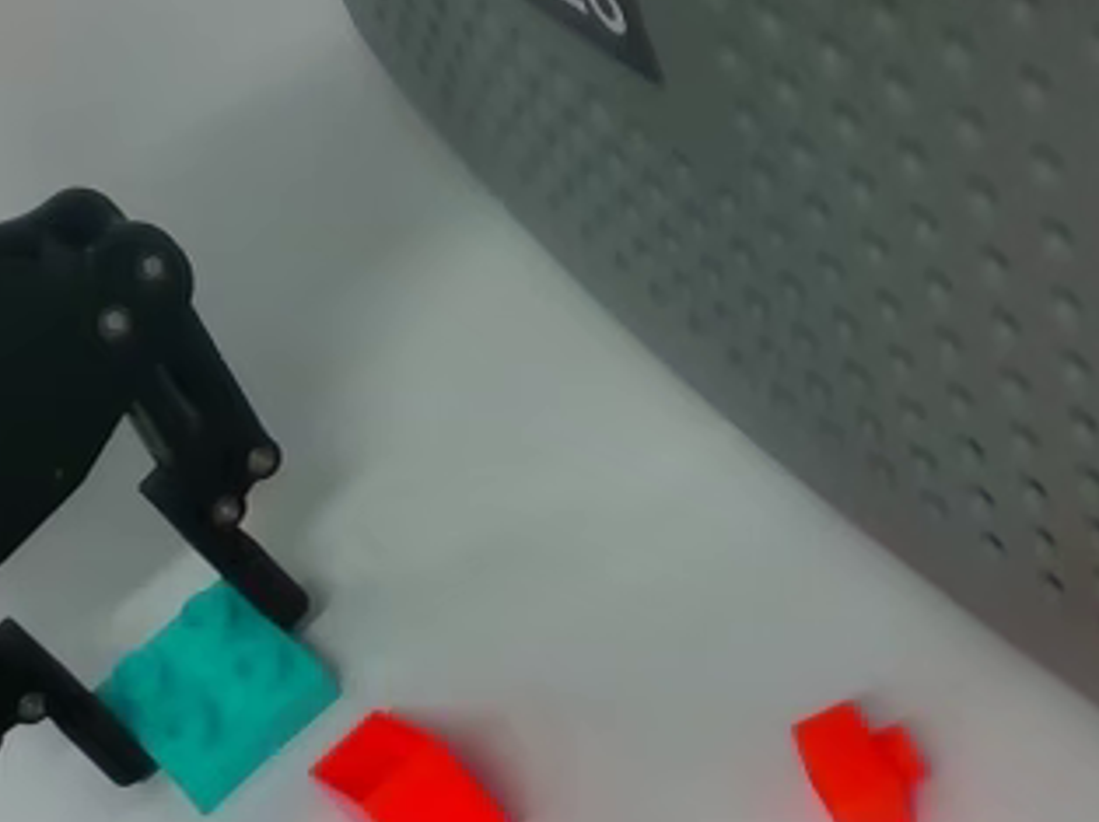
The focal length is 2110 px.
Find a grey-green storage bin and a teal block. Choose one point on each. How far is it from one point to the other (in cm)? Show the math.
Grey-green storage bin: at (985, 208), depth ≈ 22.6 cm
Teal block: at (229, 697), depth ≈ 36.0 cm
Gap in the image plane ≈ 10.3 cm
Depth gap = 36.0 − 22.6 = 13.4 cm
Total distance = √(gap in the image plane² + depth gap²) = √(10.3² + 13.4²) = 16.9 cm
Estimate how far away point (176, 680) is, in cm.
36.6
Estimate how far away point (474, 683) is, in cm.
35.3
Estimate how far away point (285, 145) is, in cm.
44.7
